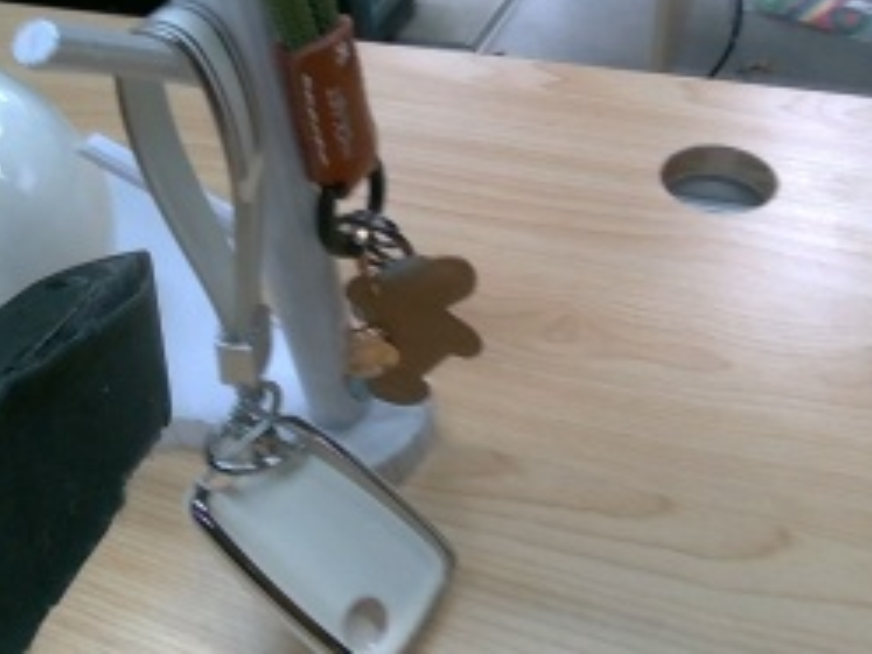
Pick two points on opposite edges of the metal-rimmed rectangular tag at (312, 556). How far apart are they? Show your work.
Real span ≈ 3.7 cm
Endpoints: (269, 596), (388, 488)
Apparent span = √((388 - 269)² + (596 - 488)²) = 161 px
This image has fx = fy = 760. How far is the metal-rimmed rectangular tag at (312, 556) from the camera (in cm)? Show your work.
Distance from the camera = focal length · real span / apparent span = 760 · 3.7 / 161 = 17.5 cm
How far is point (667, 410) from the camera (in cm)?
24.5
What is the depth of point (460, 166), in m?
0.353
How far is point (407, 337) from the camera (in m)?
0.214
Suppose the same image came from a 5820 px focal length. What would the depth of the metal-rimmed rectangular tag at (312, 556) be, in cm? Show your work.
Distance from the camera = focal length · real span / apparent span = 5820 · 3.7 / 161 = 133.8 cm
